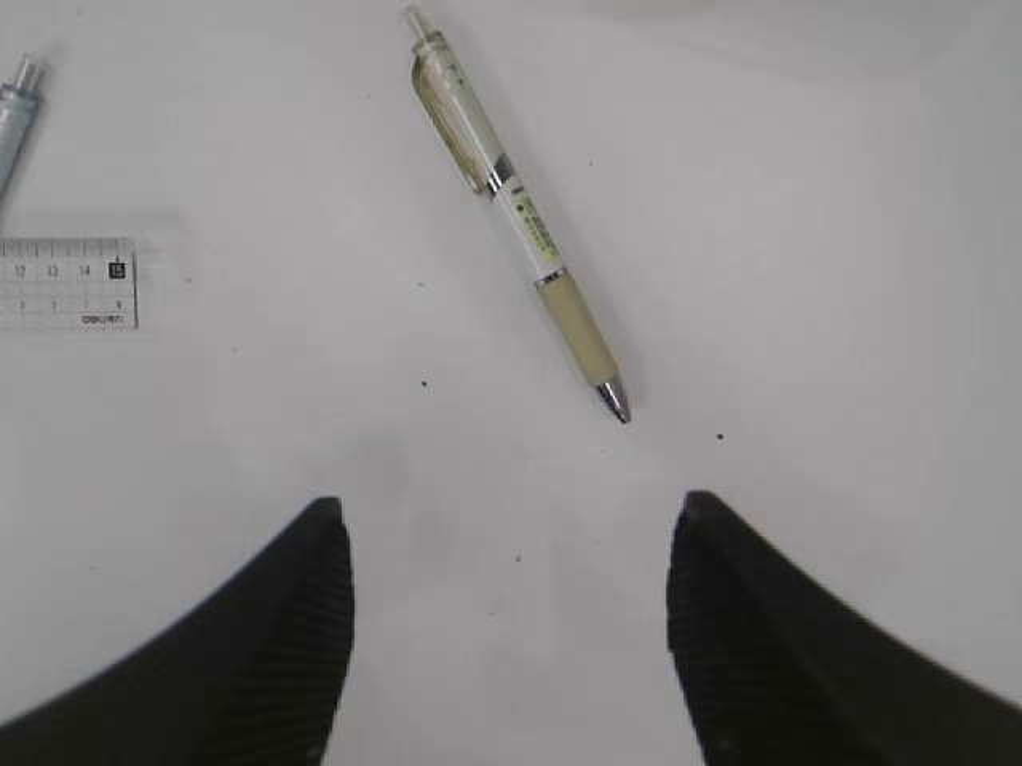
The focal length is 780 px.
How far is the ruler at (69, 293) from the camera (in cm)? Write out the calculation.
Actual span ≈ 2.9 cm
Edges: (69, 238), (69, 329)
Apparent span = 329 − 238 = 91 px
Distance from the camera = focal length × actual span / apparent span = 780 × 2.9 / 91 = 24.9 cm
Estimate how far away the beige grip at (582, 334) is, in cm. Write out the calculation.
Actual span ≈ 3.7 cm
Edges: (553, 280), (607, 381)
Apparent span = √((607 − 553)² + (381 − 280)²) = 115 px
Distance from the camera = focal length × actual span / apparent span = 780 × 3.7 / 115 = 25.1 cm
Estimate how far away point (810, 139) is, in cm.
25.8
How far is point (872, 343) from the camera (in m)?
0.264
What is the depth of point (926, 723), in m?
0.064
